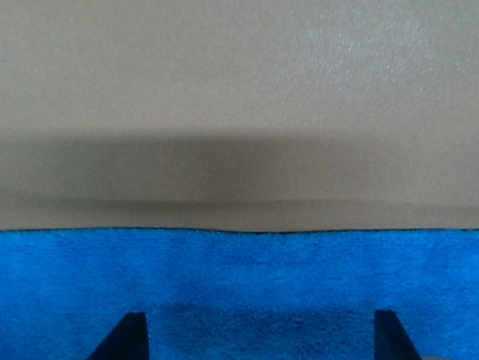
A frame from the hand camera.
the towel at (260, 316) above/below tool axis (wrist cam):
Up by 0.5 cm
